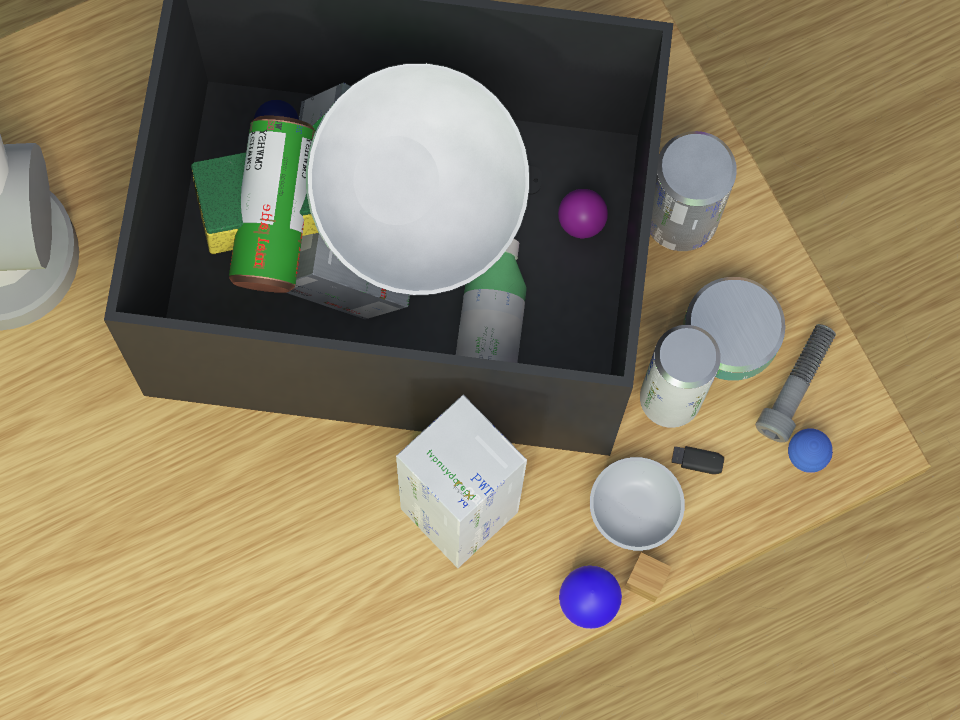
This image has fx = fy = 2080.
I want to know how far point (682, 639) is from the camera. 8.4 feet.
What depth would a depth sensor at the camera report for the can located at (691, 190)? 5.6 feet.
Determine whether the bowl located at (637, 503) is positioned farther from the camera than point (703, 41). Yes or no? No.
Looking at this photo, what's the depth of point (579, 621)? 5.6 feet.
